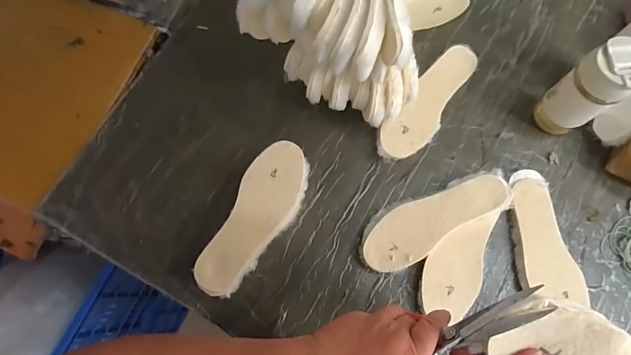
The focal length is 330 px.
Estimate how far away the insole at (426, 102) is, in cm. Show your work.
Edge pixels: (471, 49), (384, 157)
Real size ≈ 25.4 cm
Size in pixels = √((471 - 384)² + (157 - 49)²) = 139 px
Distance from the camera = focal length · real size / size in pixels = 330 · 25.4 / 139 = 60.3 cm
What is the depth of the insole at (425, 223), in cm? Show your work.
Edge pixels: (361, 257), (506, 184)
Real size ≈ 27.0 cm
Size in pixels = √((506 - 361)² + (257 - 184)²) = 162 px
Distance from the camera = focal length · real size / size in pixels = 330 · 27.0 / 162 = 55.0 cm
